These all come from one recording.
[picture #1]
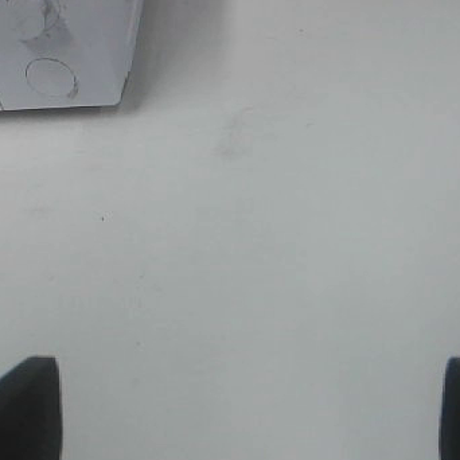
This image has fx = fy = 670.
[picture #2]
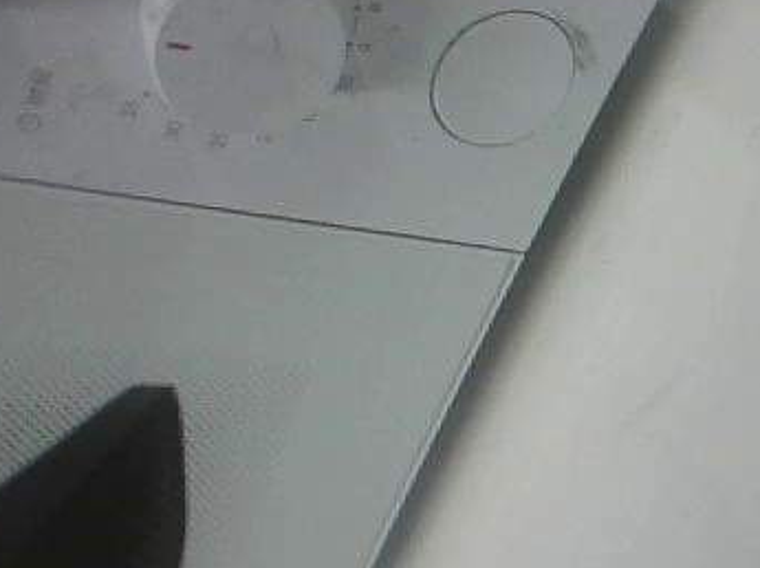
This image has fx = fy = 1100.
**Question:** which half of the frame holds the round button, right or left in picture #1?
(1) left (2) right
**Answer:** (1) left

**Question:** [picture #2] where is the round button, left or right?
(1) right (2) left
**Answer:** (1) right

